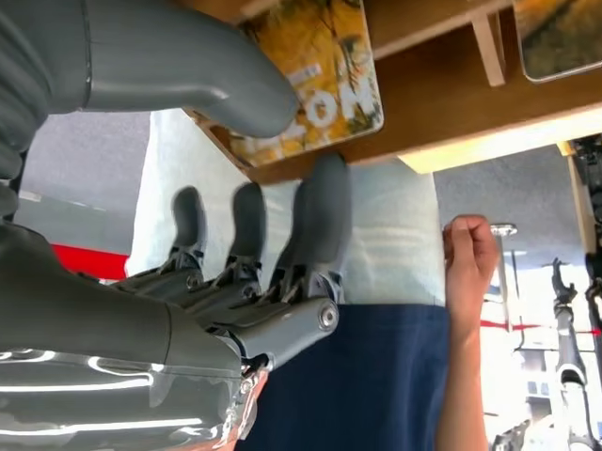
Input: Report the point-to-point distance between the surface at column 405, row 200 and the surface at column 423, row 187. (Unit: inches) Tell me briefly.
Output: approx 1.6 inches
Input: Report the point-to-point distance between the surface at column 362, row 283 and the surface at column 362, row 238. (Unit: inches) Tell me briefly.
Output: approx 2.1 inches
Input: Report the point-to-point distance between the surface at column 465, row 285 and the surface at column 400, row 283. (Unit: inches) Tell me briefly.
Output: approx 3.8 inches
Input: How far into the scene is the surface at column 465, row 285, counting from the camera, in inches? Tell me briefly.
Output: Around 18.9 inches.
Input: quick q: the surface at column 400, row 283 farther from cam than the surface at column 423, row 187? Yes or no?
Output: no
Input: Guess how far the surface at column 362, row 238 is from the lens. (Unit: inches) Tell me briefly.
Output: Maybe 18.0 inches.
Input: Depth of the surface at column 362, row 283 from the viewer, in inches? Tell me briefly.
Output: Estimated at 17.2 inches.
